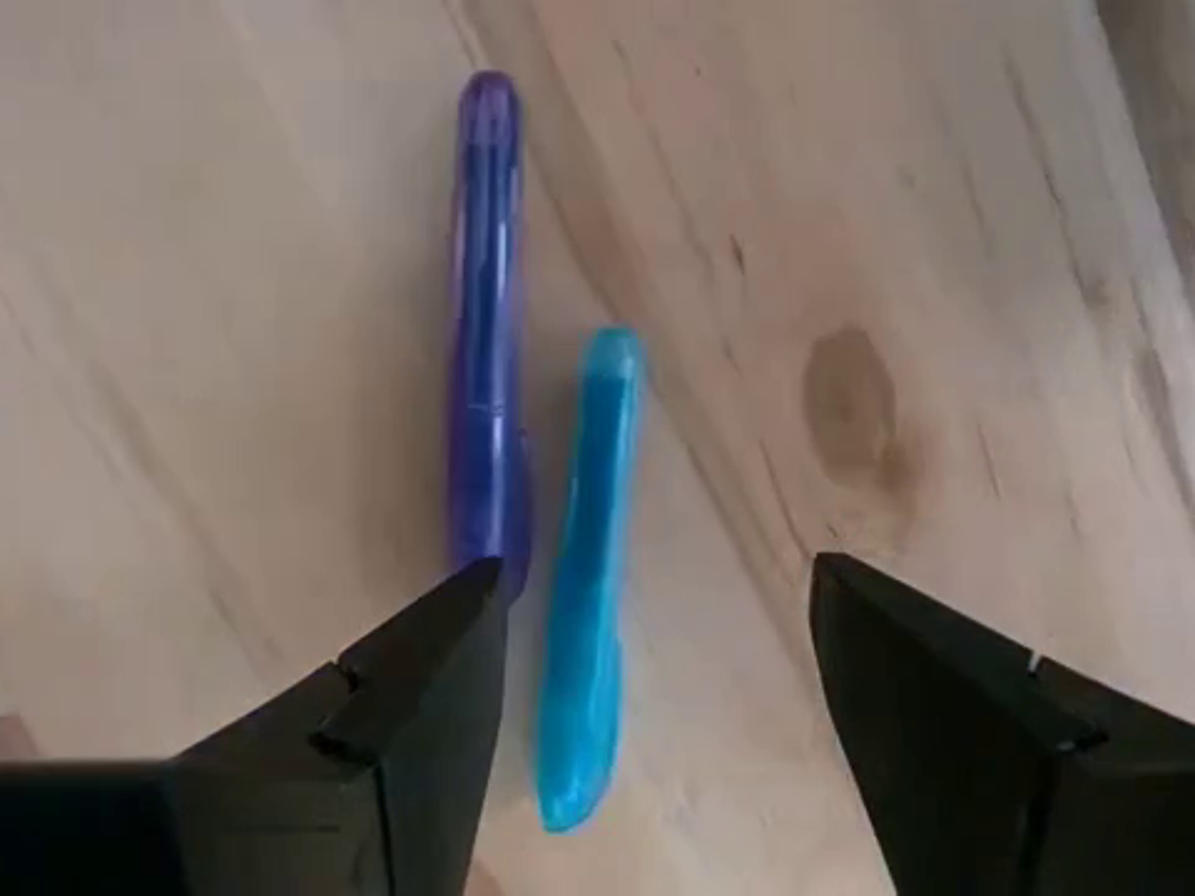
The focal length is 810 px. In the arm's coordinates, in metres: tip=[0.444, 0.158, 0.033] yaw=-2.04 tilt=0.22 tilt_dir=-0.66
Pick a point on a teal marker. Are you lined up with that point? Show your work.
Teal marker: at (583, 573)
Where the gripper would land: (643, 520)
Error right in the image ≈ -0.011 m
Error up in the image ≈ -0.007 m
Image right, in the arm's axes = (cos(yaw), sin(yaw)) = (cos(-2.04), sin(-2.04)) = (-0.452, -0.892)
Image up, in the arm's axes = (-sin(yaw), cos(yaw)) = (0.892, -0.452)
Move = error right * image right + error up * image up = -0.011 * (-0.452, -0.892) + (-0.007) * (0.892, -0.452) = (-0.001, 0.013) m
Target = tip + move = (0.444, 0.158) + (-0.001, 0.013) = (0.443, 0.171) m
Length of the move = sqrt((-0.001)^2 + 0.013^2) = 0.013 m
Lined up (within 0.02 m)? 0.013 < 0.02, so yes
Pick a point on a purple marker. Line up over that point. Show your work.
Purple marker: at (486, 374)
Where the gripper would land: (643, 520)
Error right in the image ≈ -0.027 m
Error up in the image ≈ 0.027 m
Image right, in the arm's axes = (cos(yaw), sin(yaw)) = (cos(-2.04), sin(-2.04)) = (-0.452, -0.892)
Image up, in the arm's axes = (-sin(yaw), cos(yaw)) = (0.892, -0.452)
Move = error right * image right + error up * image up = -0.027 * (-0.452, -0.892) + 0.027 * (0.892, -0.452) = (0.036, 0.012) m
Target = tip + move = (0.444, 0.158) + (0.036, 0.012) = (0.480, 0.170) m
Length of the move = sqrt(0.036^2 + 0.012^2) = 0.038 m
Lined up before the move (within 0.02 m)? 0.038 >= 0.02, so no
